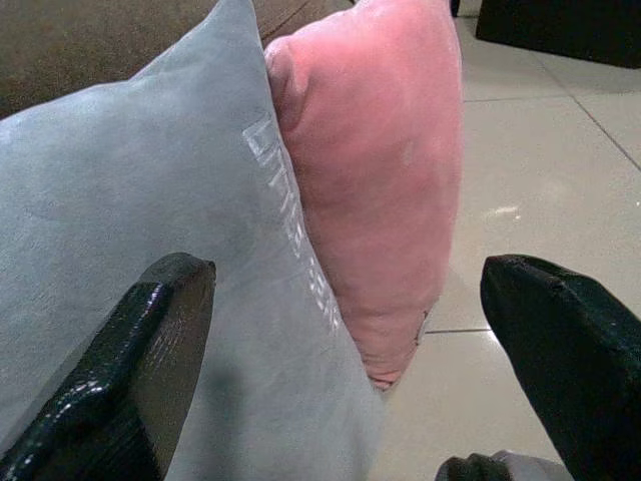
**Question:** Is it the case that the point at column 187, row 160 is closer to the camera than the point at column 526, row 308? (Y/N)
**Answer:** N

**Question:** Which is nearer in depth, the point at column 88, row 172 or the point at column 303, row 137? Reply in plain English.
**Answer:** It's the point at column 88, row 172.

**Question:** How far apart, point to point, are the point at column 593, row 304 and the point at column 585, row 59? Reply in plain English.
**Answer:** ~122.3 cm

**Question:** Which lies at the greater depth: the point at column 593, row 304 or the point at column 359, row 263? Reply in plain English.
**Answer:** That would be the point at column 359, row 263.

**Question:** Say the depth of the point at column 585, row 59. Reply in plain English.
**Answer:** About 102.3 cm from the camera.

